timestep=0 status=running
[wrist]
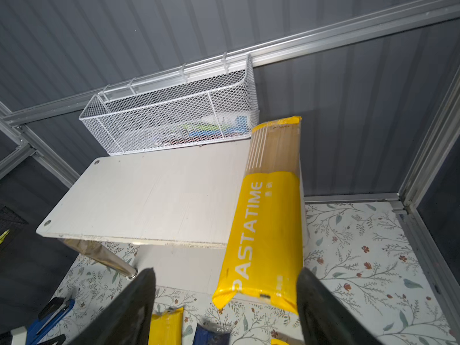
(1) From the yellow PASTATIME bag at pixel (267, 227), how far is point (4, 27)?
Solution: 0.714 meters
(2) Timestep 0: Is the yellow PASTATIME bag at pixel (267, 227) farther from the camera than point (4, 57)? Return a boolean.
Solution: false
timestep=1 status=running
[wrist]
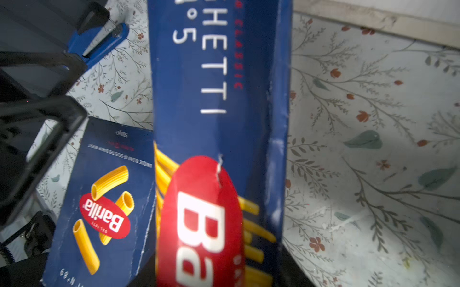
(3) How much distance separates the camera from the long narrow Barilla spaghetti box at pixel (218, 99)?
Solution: 0.055 meters
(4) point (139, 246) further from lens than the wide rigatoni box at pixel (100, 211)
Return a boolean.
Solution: false
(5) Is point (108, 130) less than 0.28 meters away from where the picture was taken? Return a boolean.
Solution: true
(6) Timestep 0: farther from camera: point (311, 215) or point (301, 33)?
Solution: point (311, 215)
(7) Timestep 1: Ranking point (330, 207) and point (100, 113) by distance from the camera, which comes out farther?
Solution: point (100, 113)
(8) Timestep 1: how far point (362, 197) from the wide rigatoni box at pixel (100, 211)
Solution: 0.281 meters
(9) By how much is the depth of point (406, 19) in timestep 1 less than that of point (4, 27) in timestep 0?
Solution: 0.260 meters
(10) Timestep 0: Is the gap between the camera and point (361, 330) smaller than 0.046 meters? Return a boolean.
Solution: false
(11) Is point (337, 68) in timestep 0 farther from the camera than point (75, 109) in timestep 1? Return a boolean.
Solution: true
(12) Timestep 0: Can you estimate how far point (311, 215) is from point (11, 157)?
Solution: 0.998 meters
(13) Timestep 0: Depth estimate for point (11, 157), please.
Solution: 0.624 meters
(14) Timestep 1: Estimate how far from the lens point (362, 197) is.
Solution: 0.163 meters
